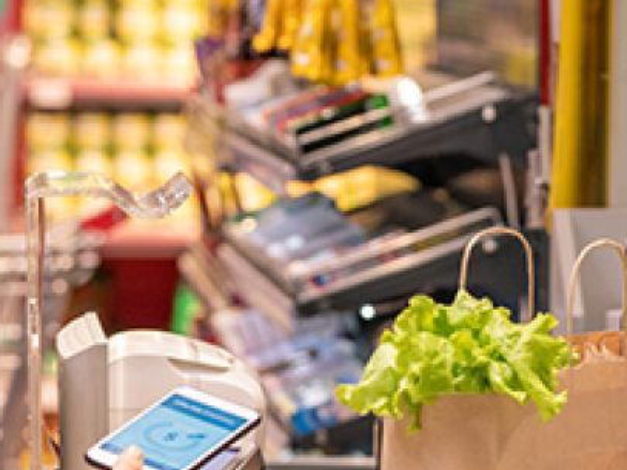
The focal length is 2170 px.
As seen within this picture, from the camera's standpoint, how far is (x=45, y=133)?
8.18 meters

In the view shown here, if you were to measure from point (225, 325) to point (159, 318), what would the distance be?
3609 mm

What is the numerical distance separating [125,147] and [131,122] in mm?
96

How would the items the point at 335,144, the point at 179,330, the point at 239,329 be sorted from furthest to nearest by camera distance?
the point at 179,330, the point at 239,329, the point at 335,144

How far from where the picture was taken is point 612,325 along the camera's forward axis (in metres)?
2.52

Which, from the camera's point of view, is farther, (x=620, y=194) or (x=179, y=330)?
(x=179, y=330)

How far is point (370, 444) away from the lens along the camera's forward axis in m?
3.80

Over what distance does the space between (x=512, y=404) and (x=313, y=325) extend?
245 cm

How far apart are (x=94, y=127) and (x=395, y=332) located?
255 inches

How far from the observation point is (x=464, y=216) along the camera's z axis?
11.7 feet

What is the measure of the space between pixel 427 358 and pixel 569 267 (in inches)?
34.1

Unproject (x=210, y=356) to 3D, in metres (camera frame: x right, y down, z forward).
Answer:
(-0.10, 0.11, 2.02)

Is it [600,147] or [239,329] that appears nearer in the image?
[600,147]

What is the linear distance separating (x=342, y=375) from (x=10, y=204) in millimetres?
4786

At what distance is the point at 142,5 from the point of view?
8142 mm

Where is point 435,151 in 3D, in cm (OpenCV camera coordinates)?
(20, -13, 349)

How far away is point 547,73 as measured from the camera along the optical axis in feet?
9.84

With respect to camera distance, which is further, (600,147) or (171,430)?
(600,147)

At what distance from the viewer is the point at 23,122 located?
8331mm

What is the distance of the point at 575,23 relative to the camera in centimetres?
280

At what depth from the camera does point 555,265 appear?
2743 mm

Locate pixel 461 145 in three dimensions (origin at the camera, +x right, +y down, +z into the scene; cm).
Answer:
(24, -14, 347)

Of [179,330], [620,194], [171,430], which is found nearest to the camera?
[171,430]
